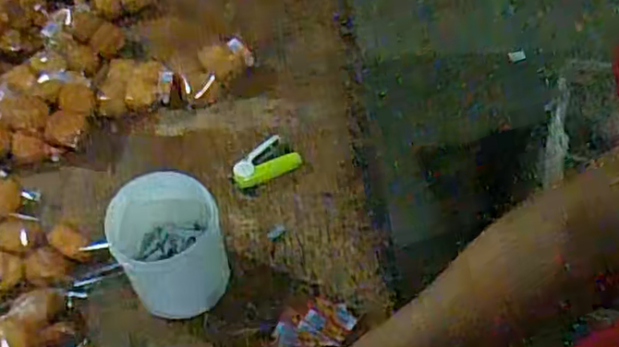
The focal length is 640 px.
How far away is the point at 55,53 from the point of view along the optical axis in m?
0.992

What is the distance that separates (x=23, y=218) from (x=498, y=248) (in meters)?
0.557

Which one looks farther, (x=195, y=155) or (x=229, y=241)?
(x=195, y=155)

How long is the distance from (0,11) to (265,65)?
1.338 feet

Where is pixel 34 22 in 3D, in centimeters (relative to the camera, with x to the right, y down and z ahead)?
(-41.9, -23.0, 98.2)

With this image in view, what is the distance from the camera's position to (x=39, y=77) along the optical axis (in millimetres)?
876

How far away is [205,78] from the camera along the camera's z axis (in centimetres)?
91.7

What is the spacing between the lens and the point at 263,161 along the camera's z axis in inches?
32.31

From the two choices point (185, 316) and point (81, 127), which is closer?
point (185, 316)

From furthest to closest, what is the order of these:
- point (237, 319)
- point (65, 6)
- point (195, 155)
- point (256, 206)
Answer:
1. point (65, 6)
2. point (195, 155)
3. point (256, 206)
4. point (237, 319)

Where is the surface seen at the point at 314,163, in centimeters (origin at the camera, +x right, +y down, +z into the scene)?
(0.7, -1.3, 83.1)

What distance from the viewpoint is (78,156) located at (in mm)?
845

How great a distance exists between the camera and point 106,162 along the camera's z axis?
85.1 cm

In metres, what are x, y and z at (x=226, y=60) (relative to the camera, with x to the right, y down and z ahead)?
(-0.119, -0.163, 0.929)

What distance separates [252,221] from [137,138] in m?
0.213

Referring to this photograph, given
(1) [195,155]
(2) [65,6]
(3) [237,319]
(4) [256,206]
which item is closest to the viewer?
(3) [237,319]

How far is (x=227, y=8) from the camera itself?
3.637 feet

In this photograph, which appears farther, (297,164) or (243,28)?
(243,28)

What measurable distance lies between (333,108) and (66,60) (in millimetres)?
438

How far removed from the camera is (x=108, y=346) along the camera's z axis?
0.663 m

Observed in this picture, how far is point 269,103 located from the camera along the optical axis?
0.907 meters

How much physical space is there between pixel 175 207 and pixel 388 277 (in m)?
0.252

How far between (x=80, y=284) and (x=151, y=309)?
3.50 inches
